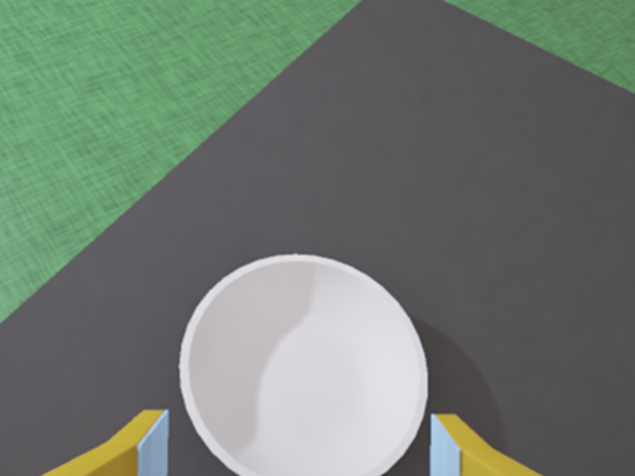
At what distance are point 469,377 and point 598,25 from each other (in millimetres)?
325

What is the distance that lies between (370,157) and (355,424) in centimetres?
14.8

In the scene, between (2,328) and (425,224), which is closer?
(2,328)

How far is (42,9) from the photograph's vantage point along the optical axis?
13.12 inches

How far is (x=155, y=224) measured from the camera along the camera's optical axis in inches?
10.37

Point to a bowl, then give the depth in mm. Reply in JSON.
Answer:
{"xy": [303, 375], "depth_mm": 231}

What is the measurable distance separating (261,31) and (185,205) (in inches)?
5.83

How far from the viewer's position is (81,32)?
1.076 ft

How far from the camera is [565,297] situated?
282 millimetres

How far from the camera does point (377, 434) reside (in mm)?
216

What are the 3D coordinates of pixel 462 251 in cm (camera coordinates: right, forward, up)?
(7.3, 28.7, -0.7)

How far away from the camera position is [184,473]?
20.7cm

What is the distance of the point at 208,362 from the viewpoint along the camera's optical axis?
219 mm

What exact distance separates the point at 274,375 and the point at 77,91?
191mm

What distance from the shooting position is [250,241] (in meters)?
0.268

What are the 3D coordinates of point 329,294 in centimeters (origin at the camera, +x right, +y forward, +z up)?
(0.5, 24.6, -2.5)

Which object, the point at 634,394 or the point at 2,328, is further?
the point at 634,394
